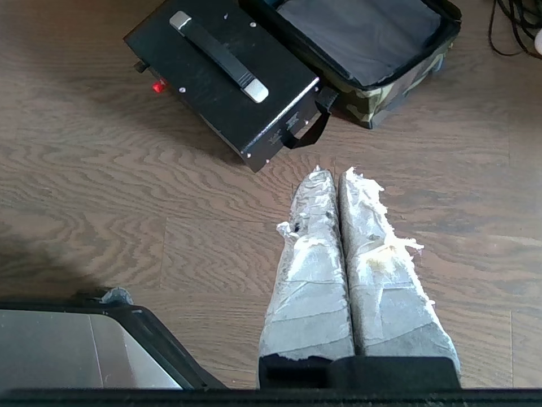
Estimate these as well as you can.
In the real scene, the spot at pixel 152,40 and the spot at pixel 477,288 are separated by 26.6 inches, point to point.
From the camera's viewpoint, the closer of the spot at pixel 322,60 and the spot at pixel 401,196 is the spot at pixel 322,60.
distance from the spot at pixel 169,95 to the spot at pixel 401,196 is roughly 18.9 inches
